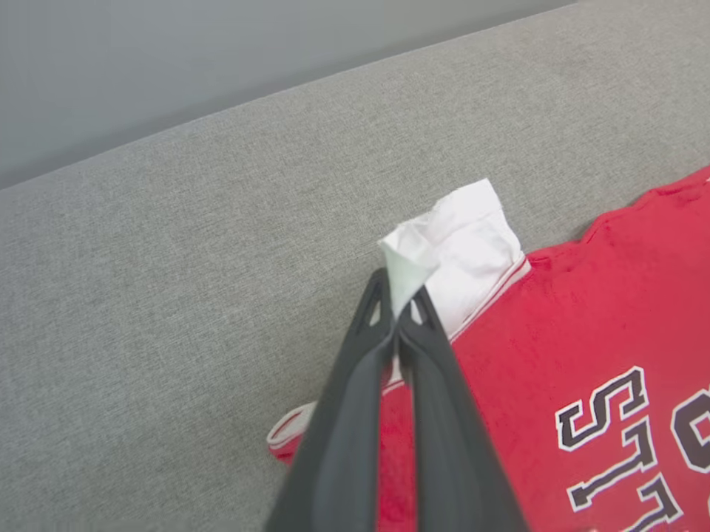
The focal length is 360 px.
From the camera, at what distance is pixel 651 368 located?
0.700 feet

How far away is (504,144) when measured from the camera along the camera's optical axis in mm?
266

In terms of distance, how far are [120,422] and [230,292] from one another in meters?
0.087

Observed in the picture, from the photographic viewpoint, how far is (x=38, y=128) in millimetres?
444

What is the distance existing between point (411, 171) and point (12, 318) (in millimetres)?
262

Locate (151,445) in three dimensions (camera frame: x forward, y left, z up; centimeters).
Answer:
(19.4, 10.5, -9.4)

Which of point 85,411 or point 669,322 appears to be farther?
point 669,322

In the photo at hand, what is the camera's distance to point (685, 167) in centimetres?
26.7

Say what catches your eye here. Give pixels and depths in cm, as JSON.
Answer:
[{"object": "garment", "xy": [646, 295], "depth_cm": 22.6}]

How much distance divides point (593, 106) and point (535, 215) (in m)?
0.132

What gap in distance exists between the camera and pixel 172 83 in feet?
1.501

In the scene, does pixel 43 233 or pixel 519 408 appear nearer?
pixel 519 408

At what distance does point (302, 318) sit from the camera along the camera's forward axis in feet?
0.710

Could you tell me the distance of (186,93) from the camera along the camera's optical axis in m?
0.475

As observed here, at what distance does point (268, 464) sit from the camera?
0.193 meters

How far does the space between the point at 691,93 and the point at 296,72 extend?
0.457m

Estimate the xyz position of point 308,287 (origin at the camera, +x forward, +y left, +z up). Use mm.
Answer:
(223, 28, -12)

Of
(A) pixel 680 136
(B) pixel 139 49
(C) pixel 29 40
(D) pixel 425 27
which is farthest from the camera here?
(D) pixel 425 27
